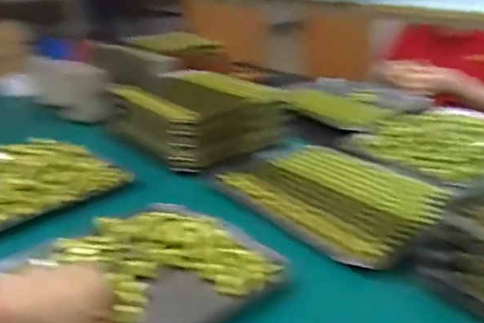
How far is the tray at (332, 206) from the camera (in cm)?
87.3
